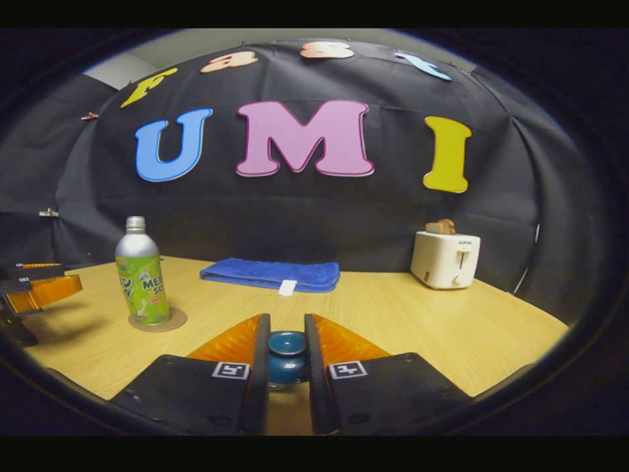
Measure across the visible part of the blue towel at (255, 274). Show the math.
Physical span ≈ 33.7 cm
Edge pixels: (200, 272), (338, 277)
Span in the image = √((338 − 200)² + (277 − 272)²) = 138 px
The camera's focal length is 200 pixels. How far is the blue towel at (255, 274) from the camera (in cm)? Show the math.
Distance from the camera = focal length × physical span ÷ span in the image = 200 × 33.7 ÷ 138 = 48.8 cm
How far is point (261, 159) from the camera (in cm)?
47.3
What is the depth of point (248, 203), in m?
0.532
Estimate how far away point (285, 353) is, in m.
0.097
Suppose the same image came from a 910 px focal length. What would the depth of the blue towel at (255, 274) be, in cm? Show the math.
Distance from the camera = focal length × physical span ÷ span in the image = 910 × 33.7 ÷ 138 = 222.2 cm
